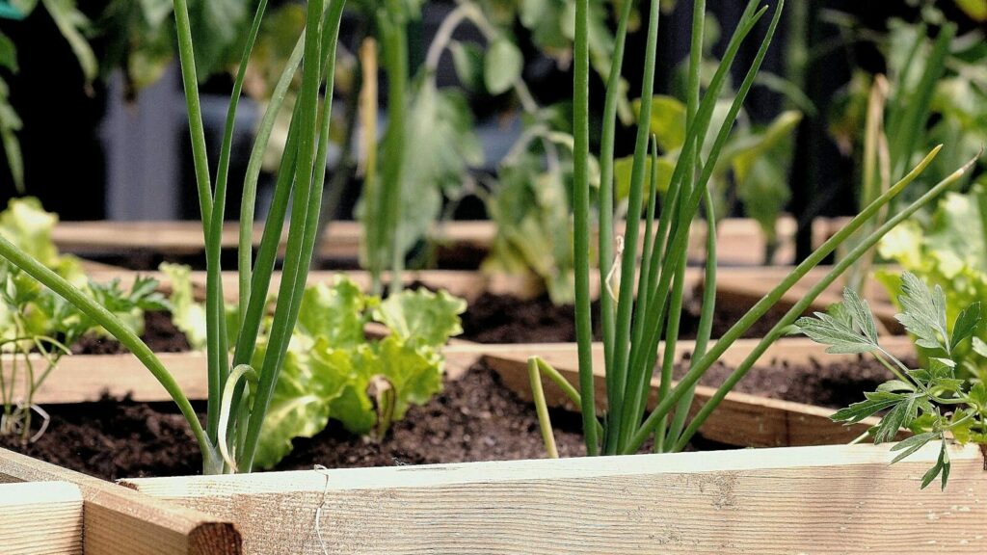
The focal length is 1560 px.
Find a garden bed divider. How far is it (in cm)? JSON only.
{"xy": [515, 373], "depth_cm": 133.5}
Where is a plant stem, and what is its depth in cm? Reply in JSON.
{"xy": [799, 306], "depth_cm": 97.2}
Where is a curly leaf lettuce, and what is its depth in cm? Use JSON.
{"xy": [358, 363], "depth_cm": 115.6}
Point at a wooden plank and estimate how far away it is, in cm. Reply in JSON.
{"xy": [730, 411], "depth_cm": 120.1}
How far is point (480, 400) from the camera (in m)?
1.305
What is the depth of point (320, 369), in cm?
113.3
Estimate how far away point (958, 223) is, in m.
1.380
